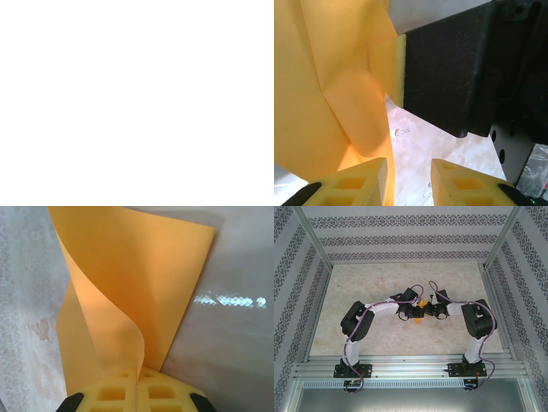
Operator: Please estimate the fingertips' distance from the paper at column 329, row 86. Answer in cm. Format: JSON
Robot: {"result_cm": 6.4}
